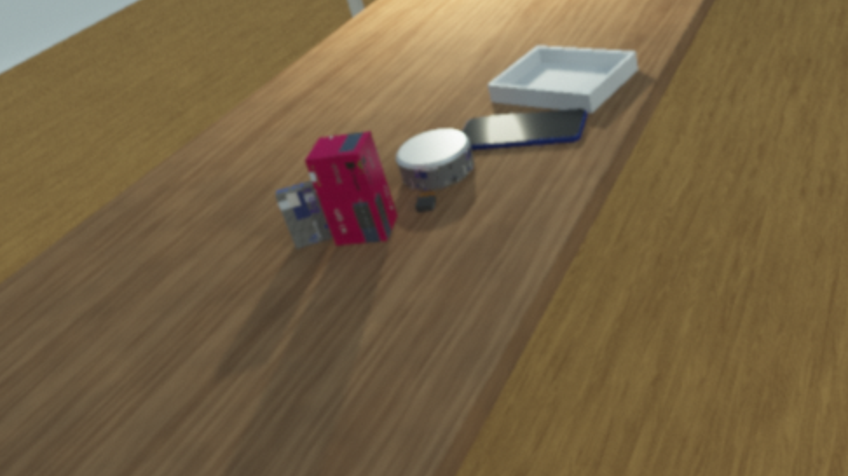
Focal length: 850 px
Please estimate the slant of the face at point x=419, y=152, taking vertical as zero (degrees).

approx. 90 degrees

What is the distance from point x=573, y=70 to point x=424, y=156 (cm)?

approx. 29 cm

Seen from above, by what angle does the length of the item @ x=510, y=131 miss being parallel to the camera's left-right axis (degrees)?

approx. 17 degrees

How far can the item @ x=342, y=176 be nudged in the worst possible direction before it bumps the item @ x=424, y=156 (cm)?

approx. 5 cm

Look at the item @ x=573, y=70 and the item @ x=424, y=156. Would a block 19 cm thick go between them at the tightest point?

no

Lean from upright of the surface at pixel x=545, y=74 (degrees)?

approx. 89 degrees

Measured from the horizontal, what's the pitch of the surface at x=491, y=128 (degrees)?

approx. 0 degrees

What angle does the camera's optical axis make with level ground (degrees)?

approx. 32 degrees

